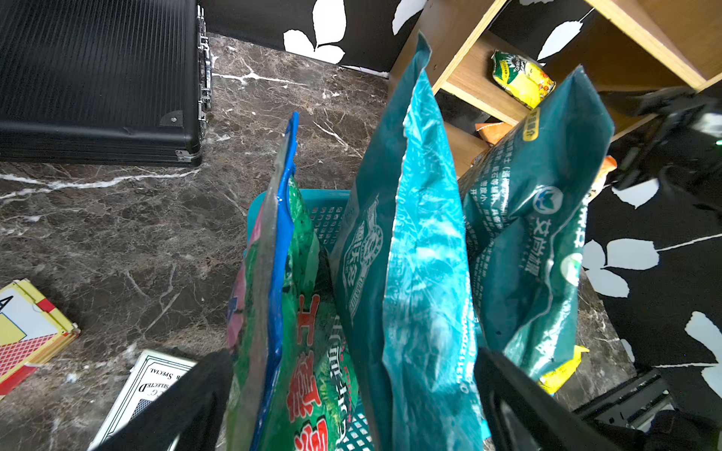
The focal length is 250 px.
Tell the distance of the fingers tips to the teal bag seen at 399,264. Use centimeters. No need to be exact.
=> 4 centimeters
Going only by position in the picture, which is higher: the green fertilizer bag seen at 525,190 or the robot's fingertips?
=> the green fertilizer bag seen at 525,190
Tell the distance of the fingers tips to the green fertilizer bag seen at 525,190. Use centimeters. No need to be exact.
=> 16 centimeters
